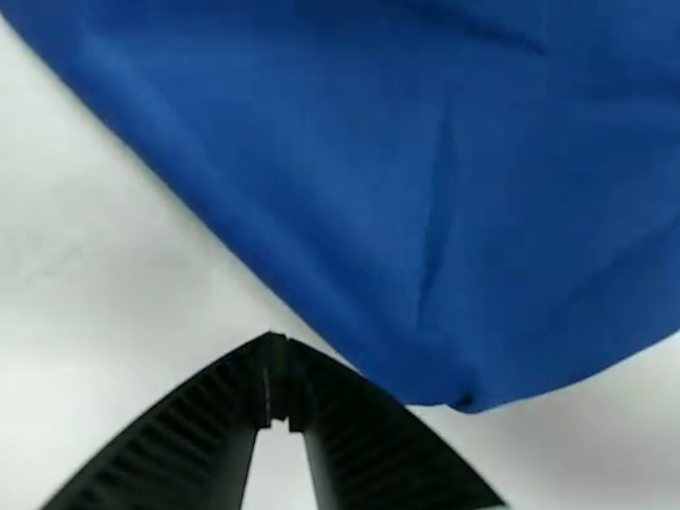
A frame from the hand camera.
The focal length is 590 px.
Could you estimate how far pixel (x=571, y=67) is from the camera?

14.1 cm

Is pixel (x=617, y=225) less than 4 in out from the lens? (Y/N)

N

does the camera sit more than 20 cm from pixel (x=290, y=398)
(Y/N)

N

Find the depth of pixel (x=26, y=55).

12.7 cm

